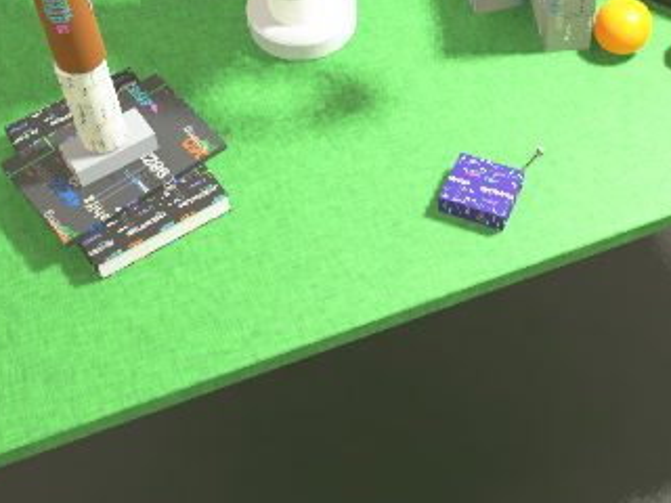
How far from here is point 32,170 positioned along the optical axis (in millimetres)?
1413

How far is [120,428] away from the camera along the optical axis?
2.217 meters

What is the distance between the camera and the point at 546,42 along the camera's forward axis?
1.509 m

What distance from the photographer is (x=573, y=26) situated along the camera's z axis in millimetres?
1488

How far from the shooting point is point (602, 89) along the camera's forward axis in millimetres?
1485

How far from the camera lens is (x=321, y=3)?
1510mm

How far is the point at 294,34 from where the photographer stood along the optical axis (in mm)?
1521

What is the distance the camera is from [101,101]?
1314 millimetres

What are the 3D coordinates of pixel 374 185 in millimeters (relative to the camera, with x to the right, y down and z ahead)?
(47, -79, 1420)

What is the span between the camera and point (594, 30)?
1.501m

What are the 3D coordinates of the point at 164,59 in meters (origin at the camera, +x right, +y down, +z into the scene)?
(-0.221, -0.250, 1.557)
